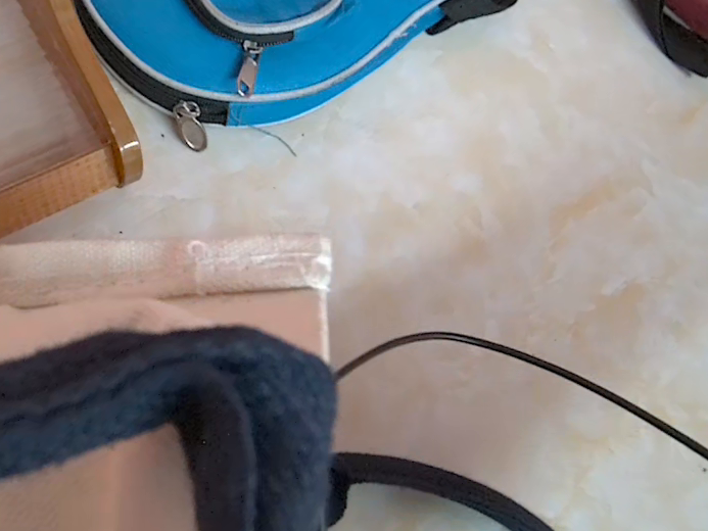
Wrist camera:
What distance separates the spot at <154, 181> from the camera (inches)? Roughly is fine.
It's roughly 14in from the lens.
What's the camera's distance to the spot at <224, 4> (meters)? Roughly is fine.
Its depth is about 0.34m.
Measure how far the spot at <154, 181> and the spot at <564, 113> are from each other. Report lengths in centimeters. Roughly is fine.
Best guess: 24cm.
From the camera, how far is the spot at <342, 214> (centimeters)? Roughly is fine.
It's 38cm away.
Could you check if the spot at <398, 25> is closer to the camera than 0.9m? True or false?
True
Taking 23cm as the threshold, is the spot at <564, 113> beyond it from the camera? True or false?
True
